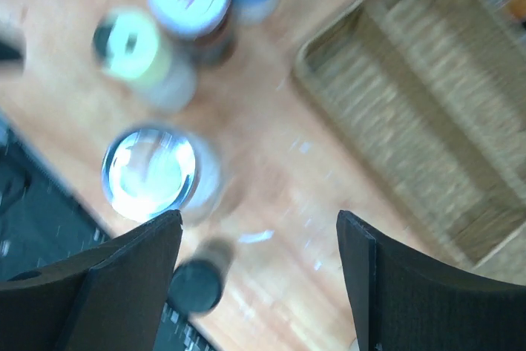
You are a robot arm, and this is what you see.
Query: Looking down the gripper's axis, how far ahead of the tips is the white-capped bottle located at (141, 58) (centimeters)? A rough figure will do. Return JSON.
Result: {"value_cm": 13}
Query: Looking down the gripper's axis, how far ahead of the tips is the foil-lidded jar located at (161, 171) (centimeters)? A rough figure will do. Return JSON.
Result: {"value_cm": 7}
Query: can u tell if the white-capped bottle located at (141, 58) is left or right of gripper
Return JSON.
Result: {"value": "left"}
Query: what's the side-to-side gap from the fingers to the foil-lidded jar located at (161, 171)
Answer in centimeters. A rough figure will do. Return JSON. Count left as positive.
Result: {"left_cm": 7}
